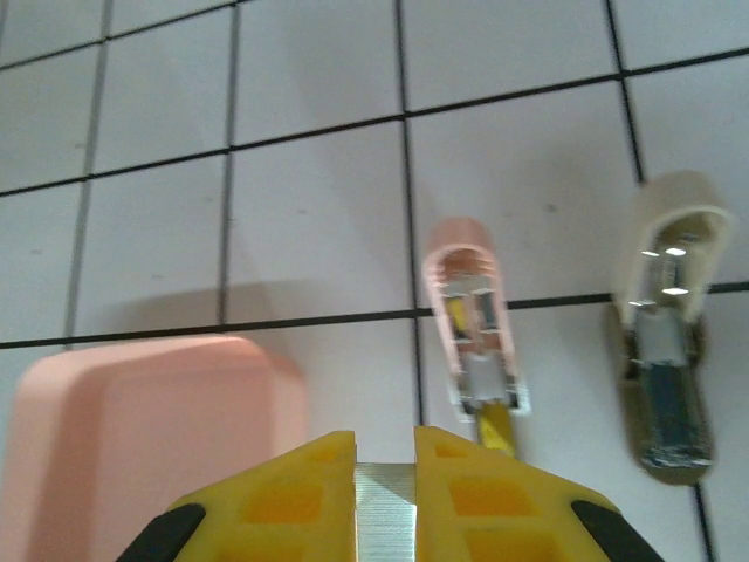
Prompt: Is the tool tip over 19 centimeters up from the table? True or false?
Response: False

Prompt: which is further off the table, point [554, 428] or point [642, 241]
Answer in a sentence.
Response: Point [642, 241] is higher.

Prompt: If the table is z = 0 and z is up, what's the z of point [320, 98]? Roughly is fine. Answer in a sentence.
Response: Its height is 0 centimeters.

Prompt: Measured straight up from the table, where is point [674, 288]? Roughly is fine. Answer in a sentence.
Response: It's 3 centimeters up.

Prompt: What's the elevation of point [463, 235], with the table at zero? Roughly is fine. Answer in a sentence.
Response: It's 7 centimeters up.

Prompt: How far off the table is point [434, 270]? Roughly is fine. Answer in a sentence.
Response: It's 6 centimeters up.

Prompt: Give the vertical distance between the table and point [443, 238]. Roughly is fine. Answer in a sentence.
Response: It's 7 centimeters up.

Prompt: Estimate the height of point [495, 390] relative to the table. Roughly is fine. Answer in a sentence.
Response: Its height is 2 centimeters.

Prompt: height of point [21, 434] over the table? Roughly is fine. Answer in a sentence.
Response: Its height is 3 centimeters.

